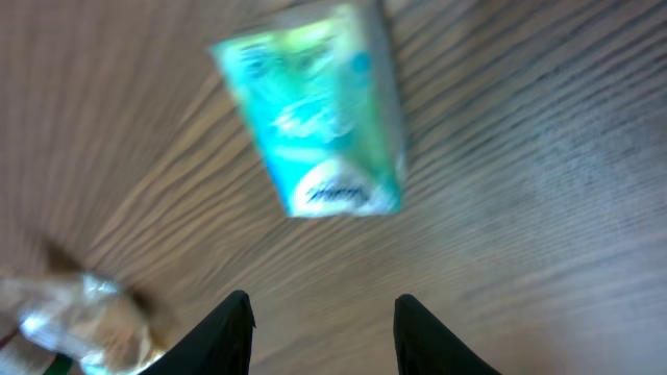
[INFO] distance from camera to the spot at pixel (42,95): 0.18 meters
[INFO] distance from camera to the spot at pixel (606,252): 0.15 meters
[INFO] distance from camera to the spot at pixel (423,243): 0.17 meters
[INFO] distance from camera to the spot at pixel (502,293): 0.18 meters
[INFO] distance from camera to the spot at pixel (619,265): 0.15 meters
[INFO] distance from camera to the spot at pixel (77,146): 0.20 meters
